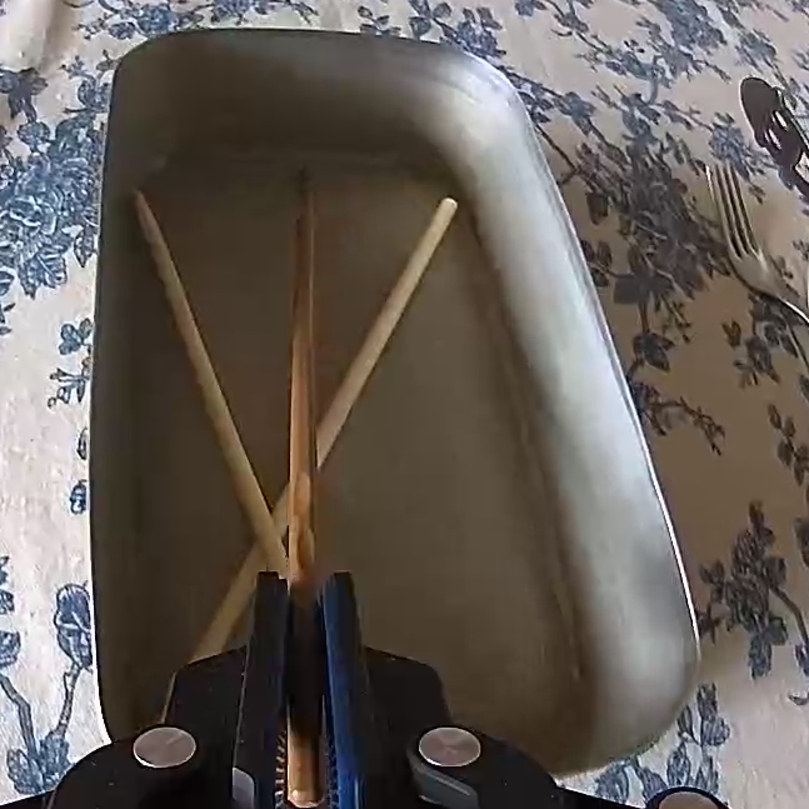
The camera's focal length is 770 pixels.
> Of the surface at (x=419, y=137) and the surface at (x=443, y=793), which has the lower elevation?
The surface at (x=419, y=137) is lower.
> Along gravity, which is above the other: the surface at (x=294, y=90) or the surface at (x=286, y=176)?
It's the surface at (x=294, y=90).
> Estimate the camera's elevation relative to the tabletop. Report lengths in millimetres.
It's 192 mm up.
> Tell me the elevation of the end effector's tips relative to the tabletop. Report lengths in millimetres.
The tips are 61 mm up.
